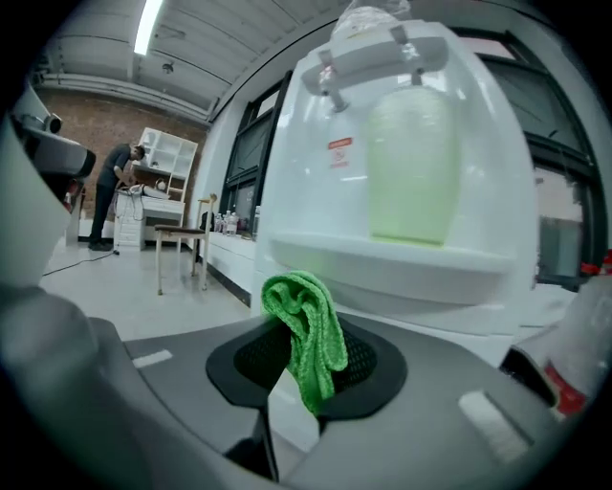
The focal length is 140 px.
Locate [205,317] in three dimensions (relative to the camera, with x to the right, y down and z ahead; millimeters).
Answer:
(-520, 381, 590)

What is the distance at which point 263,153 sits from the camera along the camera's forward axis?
123.6 cm

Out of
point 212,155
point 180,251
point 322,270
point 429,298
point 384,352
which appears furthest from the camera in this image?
point 180,251

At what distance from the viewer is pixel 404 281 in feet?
0.26

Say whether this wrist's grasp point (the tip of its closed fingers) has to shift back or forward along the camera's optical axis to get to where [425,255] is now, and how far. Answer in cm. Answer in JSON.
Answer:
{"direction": "back", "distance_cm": 4.1}

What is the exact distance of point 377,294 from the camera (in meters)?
0.10

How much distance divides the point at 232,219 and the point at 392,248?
4.272ft

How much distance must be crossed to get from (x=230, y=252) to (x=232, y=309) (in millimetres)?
414

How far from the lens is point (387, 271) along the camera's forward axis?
0.265ft

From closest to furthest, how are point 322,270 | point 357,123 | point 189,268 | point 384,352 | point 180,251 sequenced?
point 384,352 < point 322,270 < point 357,123 < point 189,268 < point 180,251

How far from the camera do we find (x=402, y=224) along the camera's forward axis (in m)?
0.09

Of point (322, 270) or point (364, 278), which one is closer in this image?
point (364, 278)

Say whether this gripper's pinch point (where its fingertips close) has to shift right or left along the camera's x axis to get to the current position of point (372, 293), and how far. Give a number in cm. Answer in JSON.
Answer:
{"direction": "right", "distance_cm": 5.8}

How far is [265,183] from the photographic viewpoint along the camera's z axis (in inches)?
7.72

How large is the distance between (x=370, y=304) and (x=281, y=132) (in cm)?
24.7

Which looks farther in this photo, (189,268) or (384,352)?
(189,268)

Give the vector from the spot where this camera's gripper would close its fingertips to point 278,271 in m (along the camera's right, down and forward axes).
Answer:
(-0.027, -0.018, 0.060)

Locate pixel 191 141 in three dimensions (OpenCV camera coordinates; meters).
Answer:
(-2.270, -1.977, 2.012)

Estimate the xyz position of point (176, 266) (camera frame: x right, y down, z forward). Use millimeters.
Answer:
(-1377, 256, 1192)

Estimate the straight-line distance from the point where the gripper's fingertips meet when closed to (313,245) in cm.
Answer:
5.2

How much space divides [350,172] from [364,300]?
5.33 inches

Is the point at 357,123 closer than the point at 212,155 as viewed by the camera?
Yes

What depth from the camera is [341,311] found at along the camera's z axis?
0.12 metres

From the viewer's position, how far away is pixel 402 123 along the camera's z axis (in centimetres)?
11.5

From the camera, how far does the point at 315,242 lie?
10.4 centimetres

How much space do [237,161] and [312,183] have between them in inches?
80.12

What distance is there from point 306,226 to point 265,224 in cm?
5.6
